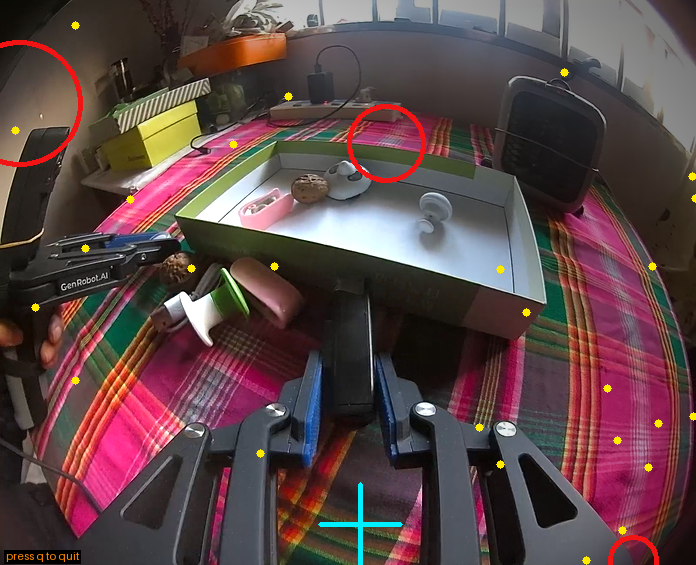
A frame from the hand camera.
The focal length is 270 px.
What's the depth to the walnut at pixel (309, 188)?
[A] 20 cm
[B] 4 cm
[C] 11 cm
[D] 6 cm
[A] 20 cm
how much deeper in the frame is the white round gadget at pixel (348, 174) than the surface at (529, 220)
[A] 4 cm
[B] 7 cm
[B] 7 cm
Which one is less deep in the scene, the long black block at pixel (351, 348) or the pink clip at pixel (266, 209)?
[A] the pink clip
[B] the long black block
[B] the long black block
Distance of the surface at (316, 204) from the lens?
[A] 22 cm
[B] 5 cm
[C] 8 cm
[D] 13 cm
[A] 22 cm
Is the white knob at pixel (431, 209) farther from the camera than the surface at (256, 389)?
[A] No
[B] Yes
[B] Yes
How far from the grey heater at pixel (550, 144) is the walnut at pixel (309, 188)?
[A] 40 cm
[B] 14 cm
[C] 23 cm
[C] 23 cm
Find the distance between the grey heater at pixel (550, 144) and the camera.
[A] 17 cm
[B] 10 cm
[A] 17 cm
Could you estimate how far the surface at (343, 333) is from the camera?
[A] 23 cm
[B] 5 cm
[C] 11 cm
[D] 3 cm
[C] 11 cm
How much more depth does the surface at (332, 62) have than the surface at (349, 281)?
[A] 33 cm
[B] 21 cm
[A] 33 cm
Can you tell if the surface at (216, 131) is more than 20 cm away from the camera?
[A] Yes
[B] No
[A] Yes
